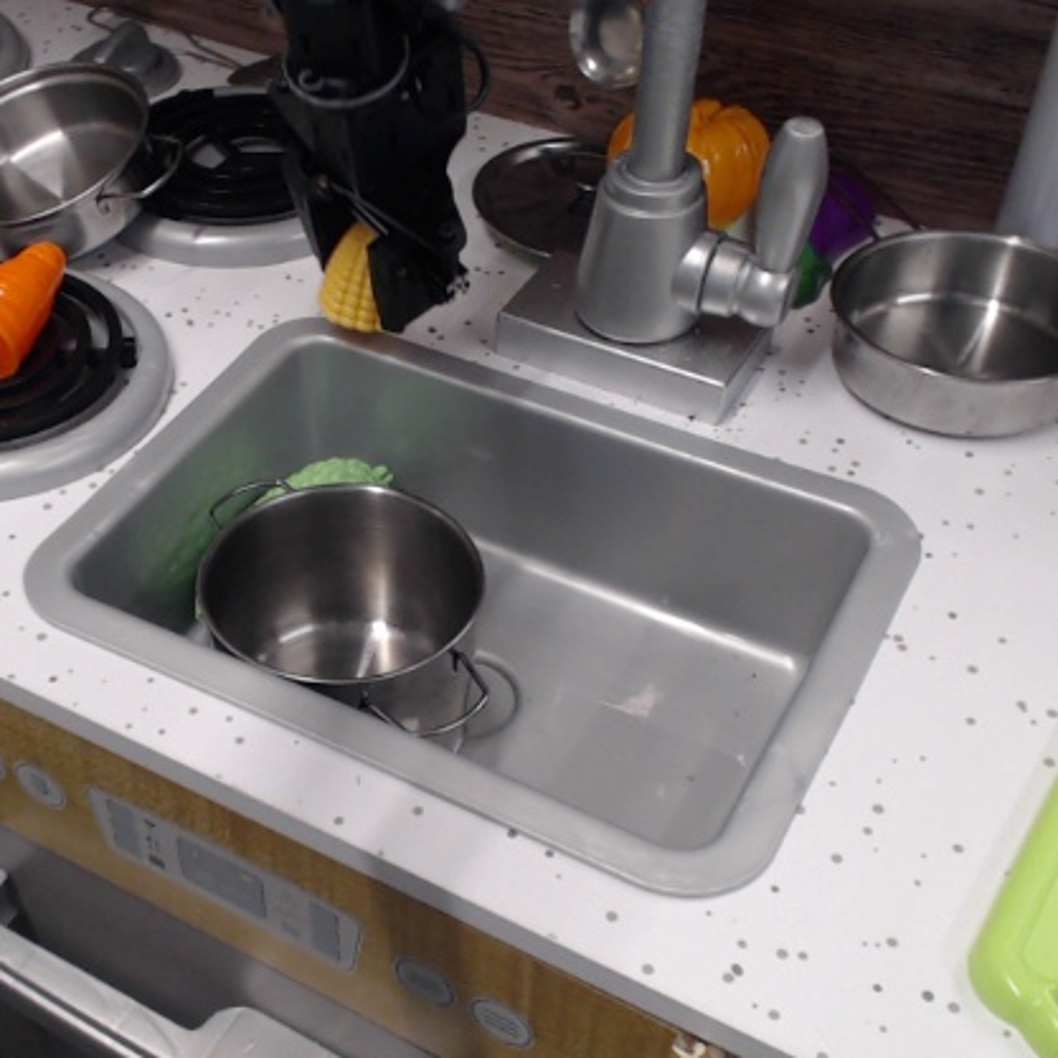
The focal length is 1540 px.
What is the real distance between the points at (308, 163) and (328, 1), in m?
0.10
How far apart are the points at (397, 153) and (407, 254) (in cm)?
3.4
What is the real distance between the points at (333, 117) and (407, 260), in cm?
6.1
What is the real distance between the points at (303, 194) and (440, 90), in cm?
7.6
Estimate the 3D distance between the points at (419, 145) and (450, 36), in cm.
3.8
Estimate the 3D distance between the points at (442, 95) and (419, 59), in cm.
2.1
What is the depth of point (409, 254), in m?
0.52
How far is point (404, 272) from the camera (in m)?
0.53
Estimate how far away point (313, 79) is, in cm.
48.1
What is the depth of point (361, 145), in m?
0.50
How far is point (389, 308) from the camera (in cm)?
55.7
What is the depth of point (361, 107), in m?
0.48
